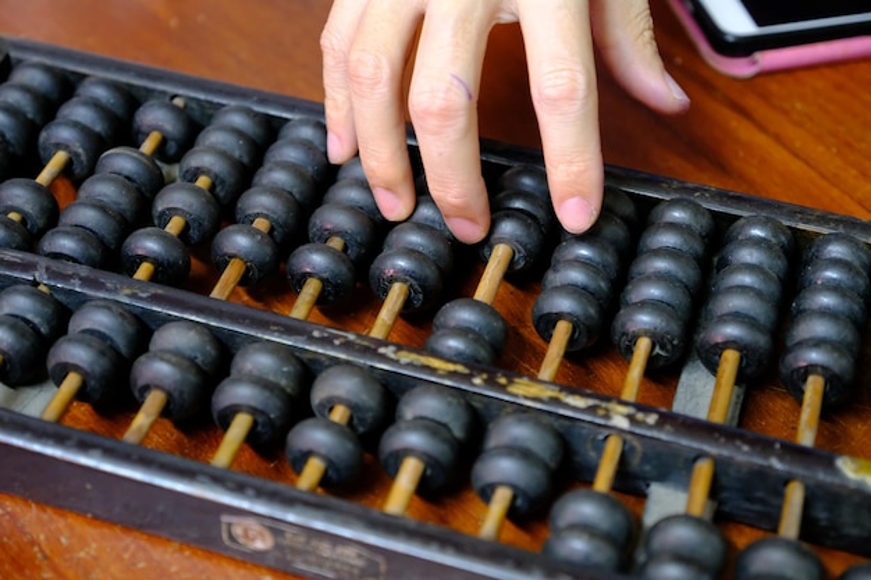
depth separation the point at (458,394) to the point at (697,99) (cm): 12.8
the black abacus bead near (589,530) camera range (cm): 44.8
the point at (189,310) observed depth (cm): 49.0
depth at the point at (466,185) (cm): 50.7
